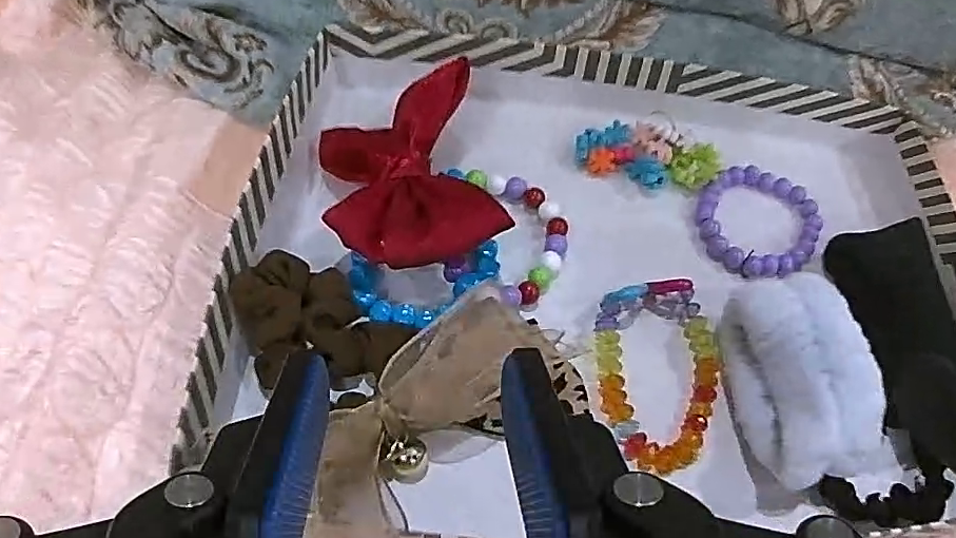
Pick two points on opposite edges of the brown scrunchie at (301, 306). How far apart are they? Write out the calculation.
Physical size ≈ 5.6 cm
Edge pixels: (234, 278), (361, 375)
Size in the image = √((361 − 234)² + (375 − 278)²) = 160 px
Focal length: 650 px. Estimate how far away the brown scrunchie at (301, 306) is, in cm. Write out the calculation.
Distance = focal length × physical size / size in the image = 650 × 5.6 / 160 = 22.7 cm
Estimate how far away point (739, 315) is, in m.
0.223
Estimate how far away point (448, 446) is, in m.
0.215
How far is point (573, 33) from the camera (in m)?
0.345
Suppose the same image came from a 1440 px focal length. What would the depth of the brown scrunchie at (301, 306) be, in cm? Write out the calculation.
Distance = focal length × physical size / size in the image = 1440 × 5.6 / 160 = 50.4 cm
